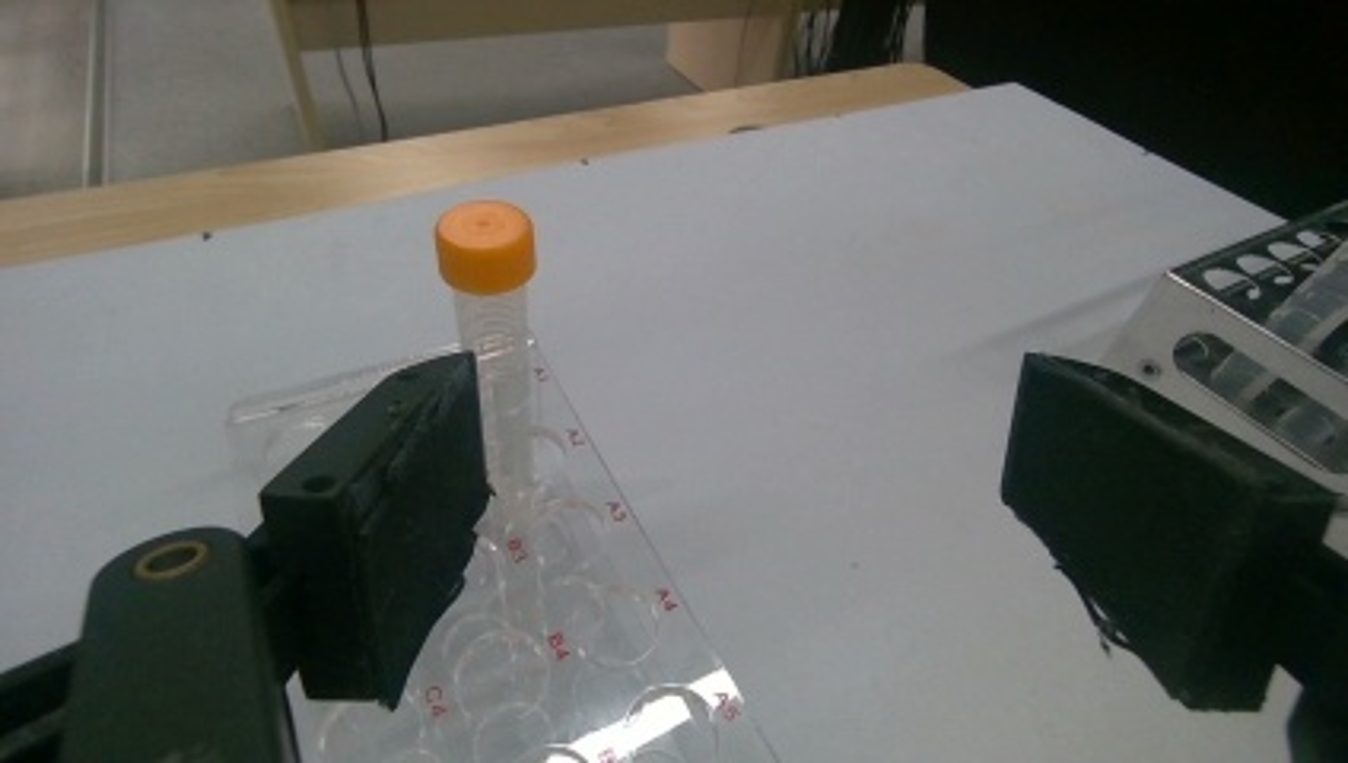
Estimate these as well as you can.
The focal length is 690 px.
Not the length, the width: how wide is the orange cap?
roughly 0.020 metres
How far back from the lens is the orange cap?
roughly 0.145 metres
